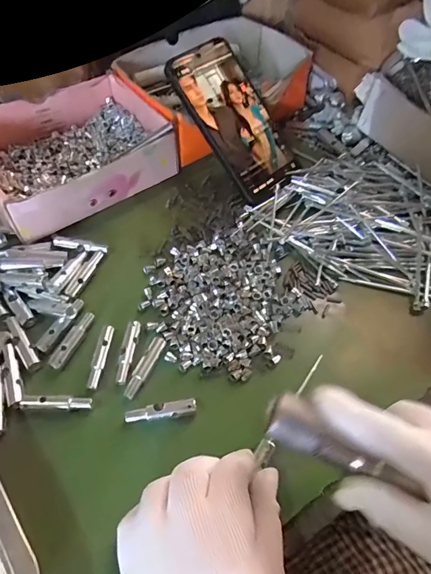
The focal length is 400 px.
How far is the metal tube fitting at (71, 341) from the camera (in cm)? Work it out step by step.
Opposite edges: (91, 312), (52, 368)
True span parallel to the image plane: about 5.5 cm
Span in the image = sqrt((91 - 52)^2 + (368 - 312)^2) = 68 px
Depth = focal length * true span / span in the image = 400 * 5.5 / 68 = 32.4 cm
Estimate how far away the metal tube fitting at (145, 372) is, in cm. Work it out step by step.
Opposite edges: (162, 337), (126, 397)
True span parallel to the image plane: about 5.5 cm
Span in the image = sqrt((162 - 126)^2 + (397 - 337)^2) = 70 px
Depth = focal length * true span / span in the image = 400 * 5.5 / 70 = 31.4 cm
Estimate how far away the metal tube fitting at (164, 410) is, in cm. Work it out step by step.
Opposite edges: (124, 418), (196, 406)
True span parallel to the image plane: about 5.4 cm
Span in the image = sqrt((196 - 124)^2 + (418 - 406)^2) = 73 px
Depth = focal length * true span / span in the image = 400 * 5.4 / 73 = 29.6 cm
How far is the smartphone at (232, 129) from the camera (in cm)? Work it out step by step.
Opposite edges: (189, 49), (273, 193)
True span parallel to the image plane: about 16.8 cm
Span in the image = sqrt((273 - 189)^2 + (193 - 49)^2) = 167 px
Depth = focal length * true span / span in the image = 400 * 16.8 / 167 = 40.2 cm
